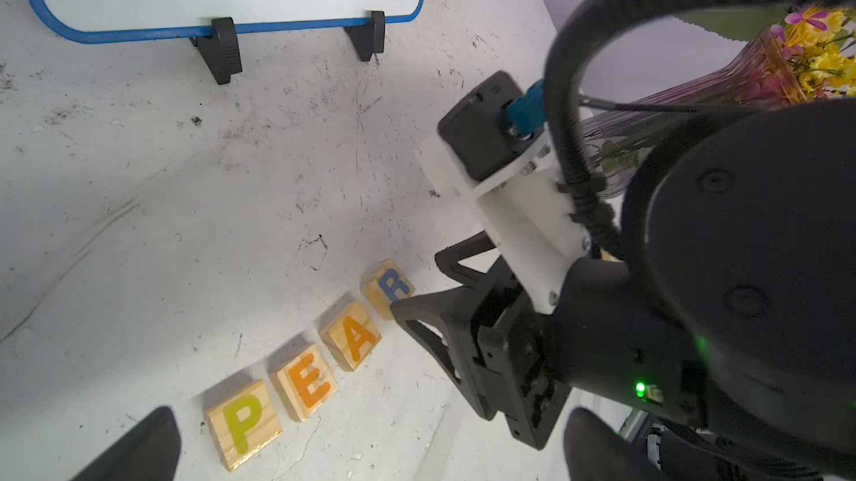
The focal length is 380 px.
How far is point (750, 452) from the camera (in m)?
0.130
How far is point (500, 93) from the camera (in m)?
0.170
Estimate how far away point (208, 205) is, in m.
0.235
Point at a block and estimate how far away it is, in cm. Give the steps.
Location: (243, 420)
Edge pixels: (228, 398), (260, 449)
Apparent size = sqrt((260 - 228)**2 + (449 - 398)**2) = 60 px
Physical size ~ 3.0 cm
Depth = focal length * physical size / apparent size = 380 * 3.0 / 60 = 19.0 cm
